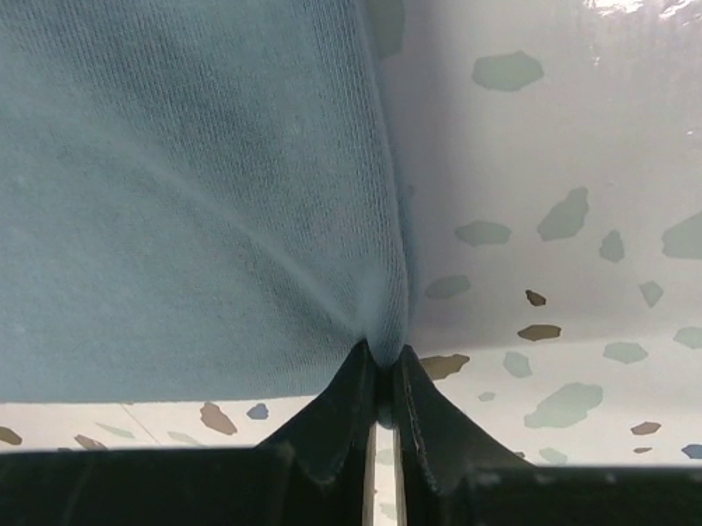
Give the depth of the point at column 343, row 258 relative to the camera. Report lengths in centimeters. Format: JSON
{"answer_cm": 12.4}
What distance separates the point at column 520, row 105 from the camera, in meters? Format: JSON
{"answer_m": 0.098}
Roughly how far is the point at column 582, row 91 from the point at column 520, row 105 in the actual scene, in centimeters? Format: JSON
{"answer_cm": 1.1}
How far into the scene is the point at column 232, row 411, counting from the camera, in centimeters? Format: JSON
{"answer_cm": 19.0}
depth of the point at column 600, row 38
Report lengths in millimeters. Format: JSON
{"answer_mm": 88}
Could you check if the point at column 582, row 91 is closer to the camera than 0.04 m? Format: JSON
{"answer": false}
